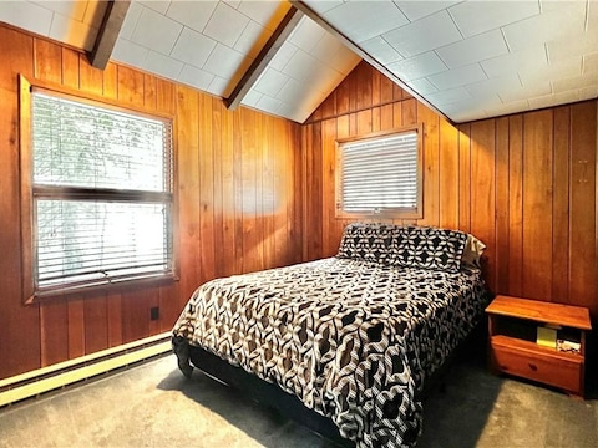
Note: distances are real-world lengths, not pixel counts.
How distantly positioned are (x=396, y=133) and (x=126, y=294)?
2848 mm

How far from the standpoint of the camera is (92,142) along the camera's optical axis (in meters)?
2.48

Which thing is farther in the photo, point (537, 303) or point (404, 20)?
point (537, 303)

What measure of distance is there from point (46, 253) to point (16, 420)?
990 mm

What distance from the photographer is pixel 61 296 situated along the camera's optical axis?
2.33 m

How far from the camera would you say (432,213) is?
3.09 metres

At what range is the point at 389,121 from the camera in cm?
335

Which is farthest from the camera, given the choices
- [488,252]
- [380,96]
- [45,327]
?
[380,96]

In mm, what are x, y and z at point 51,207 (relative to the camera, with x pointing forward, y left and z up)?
(2317, 1688, 115)

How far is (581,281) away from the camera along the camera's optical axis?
2364 mm

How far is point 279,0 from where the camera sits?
8.55 feet

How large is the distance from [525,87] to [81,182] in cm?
312

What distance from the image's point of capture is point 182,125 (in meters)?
2.96

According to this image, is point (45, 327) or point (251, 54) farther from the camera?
point (251, 54)

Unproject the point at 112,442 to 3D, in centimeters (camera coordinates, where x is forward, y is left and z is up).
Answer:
(168, 93, -109)

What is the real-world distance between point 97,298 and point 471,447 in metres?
2.57

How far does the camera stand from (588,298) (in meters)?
2.34

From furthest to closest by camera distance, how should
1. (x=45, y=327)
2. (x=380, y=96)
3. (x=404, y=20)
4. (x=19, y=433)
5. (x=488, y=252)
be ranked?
(x=380, y=96) → (x=488, y=252) → (x=45, y=327) → (x=19, y=433) → (x=404, y=20)

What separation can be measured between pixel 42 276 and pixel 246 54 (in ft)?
7.72

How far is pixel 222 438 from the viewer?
1.68 metres

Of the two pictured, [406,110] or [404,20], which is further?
[406,110]

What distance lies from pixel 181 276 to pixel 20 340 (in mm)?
1125

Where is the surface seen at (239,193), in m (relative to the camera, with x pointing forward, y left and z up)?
(3.45, 0.61, 0.32)
